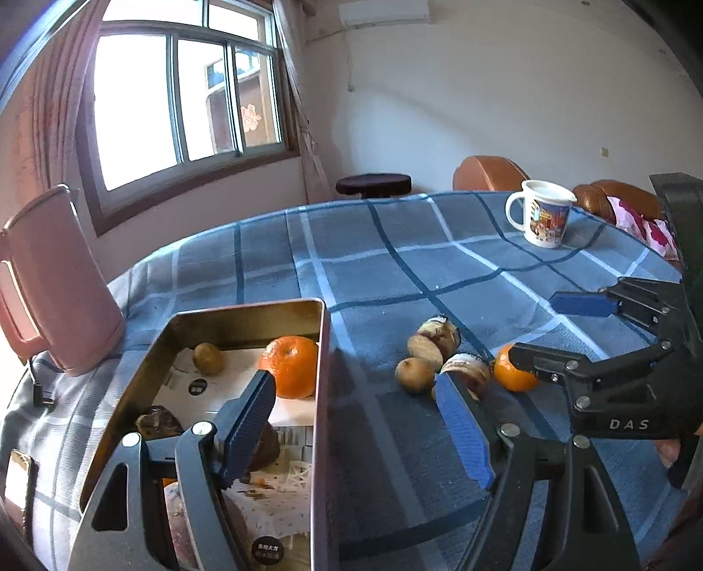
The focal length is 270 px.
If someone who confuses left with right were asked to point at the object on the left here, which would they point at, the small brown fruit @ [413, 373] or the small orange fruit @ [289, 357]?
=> the small brown fruit
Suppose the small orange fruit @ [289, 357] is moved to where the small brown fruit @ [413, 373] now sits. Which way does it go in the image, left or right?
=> right
